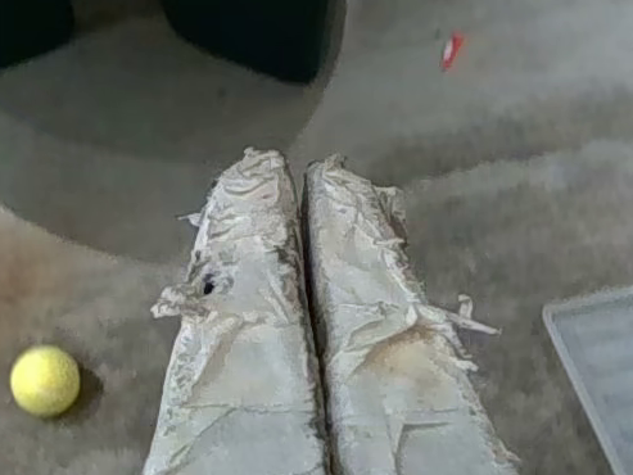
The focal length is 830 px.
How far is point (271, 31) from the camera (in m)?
1.00
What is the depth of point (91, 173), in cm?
101.5
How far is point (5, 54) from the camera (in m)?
1.13
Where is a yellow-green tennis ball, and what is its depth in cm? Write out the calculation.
Location: (43, 370)
Endpoints: (44, 345), (44, 416)
Size in the image = 416 - 345 = 71 px
Actual size ~ 6.7 cm
Depth = focal length * actual size / size in the image = 830 * 6.7 / 71 = 78.3 cm
